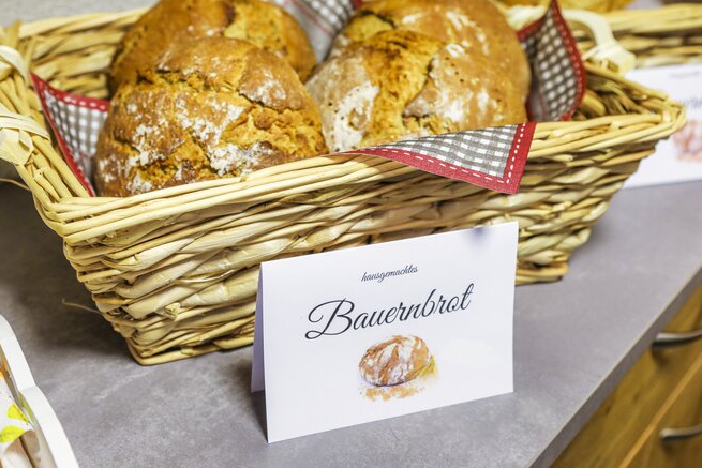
The image puts the woven straw basket at (289, 204) at a depth of 0.615 m.
The image puts the white place card at (385, 329) at a depth of 0.629 m.
Seen from the camera, pixel (384, 274) lies at a depth of 0.620 m.
